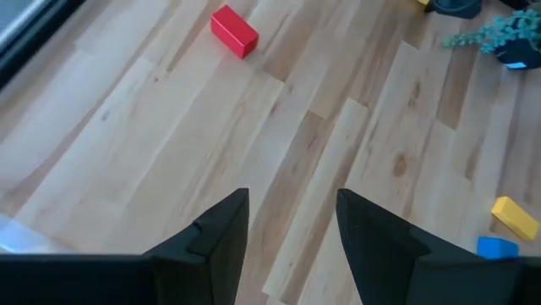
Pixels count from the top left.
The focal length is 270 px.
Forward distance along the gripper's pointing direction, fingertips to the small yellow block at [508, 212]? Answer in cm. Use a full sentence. Along the gripper's pointing direction, the small yellow block at [508, 212] lies ahead of the fingertips by 24.1 cm.
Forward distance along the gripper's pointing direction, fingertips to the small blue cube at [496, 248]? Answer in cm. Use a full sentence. Along the gripper's pointing direction, the small blue cube at [496, 248] lies ahead of the fingertips by 19.5 cm.
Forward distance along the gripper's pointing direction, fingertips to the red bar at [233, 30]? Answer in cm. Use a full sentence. Along the gripper's pointing direction, the red bar at [233, 30] lies ahead of the fingertips by 28.8 cm.
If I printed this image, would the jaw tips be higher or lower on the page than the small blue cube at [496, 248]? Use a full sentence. In the image, the jaw tips appear higher than the small blue cube at [496, 248].
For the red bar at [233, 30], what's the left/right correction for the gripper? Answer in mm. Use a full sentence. Measured left/right from the fingertips, the red bar at [233, 30] sits 61 mm left.
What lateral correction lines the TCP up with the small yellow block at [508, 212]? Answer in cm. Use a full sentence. With respect to the gripper tips, the lateral displacement of the small yellow block at [508, 212] is 32.6 cm right.
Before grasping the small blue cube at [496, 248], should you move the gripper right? yes
